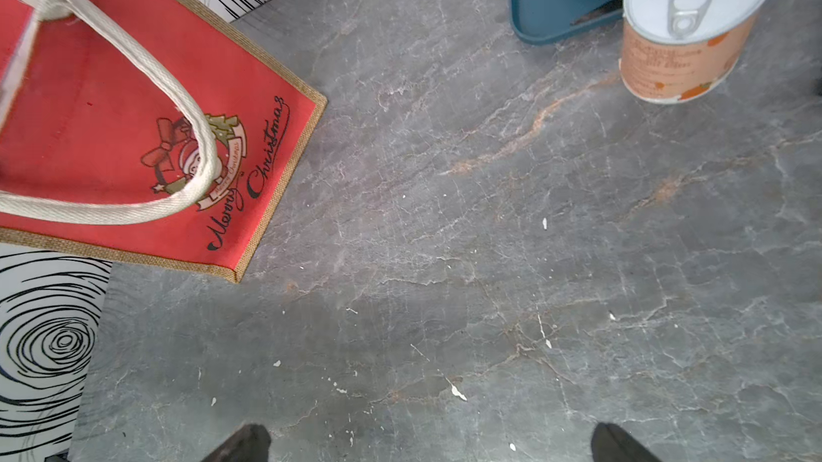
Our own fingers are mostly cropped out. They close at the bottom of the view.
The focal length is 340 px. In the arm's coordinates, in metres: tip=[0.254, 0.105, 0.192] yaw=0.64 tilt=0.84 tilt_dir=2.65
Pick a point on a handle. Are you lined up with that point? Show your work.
Handle: pixel (57, 0)
Spot straight below the gripper: (538, 386)
Offset right in the image ~ -0.253 m
Offset up in the image ~ 0.231 m
Image right, in the arm's axes = (cos(yaw), sin(yaw)) = (cos(0.64), sin(0.64)) = (0.802, 0.597)
Image up, in the arm's axes = (-sin(yaw), cos(yaw)) = (-0.597, 0.802)
Move = offset right * image right + offset up * image up = -0.253 * (0.802, 0.597) + 0.231 * (-0.597, 0.802) = (-0.341, 0.034) m
Goal = tip + move = (0.254, 0.105) + (-0.341, 0.034) = (-0.087, 0.139) m
Distance to move = sqrt((-0.341)**2 + 0.034**2) = 0.343 m
Lined up (within 0.02 m)? 0.343 >= 0.02, so no
